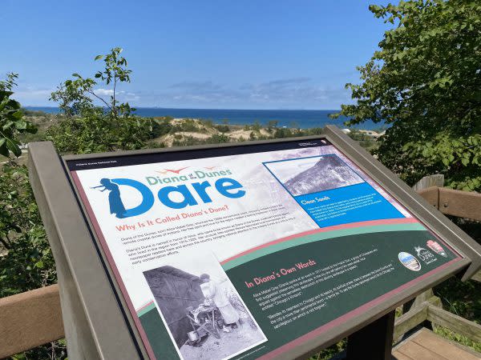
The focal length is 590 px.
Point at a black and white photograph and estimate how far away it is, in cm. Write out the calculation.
Location: (313, 174)
Endpoints: (264, 164), (363, 180)
Size in the image = sqrt((363 - 264)**2 + (180 - 164)**2) = 100 px
Physical size ~ 29.0 cm
Depth = focal length * physical size / size in the image = 590 * 29.0 / 100 = 171.1 cm
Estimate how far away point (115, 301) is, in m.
1.178
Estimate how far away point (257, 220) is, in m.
1.436
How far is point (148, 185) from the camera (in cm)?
140.1
